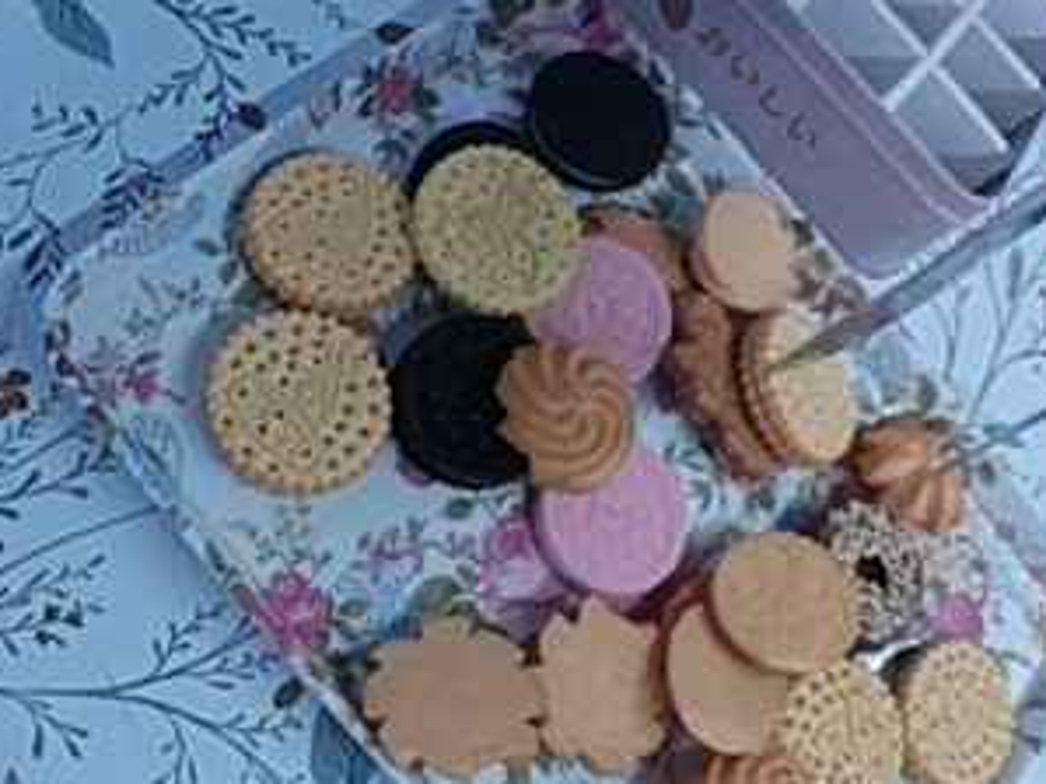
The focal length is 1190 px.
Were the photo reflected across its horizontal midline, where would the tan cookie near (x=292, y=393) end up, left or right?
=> left
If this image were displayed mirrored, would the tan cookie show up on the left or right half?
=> right
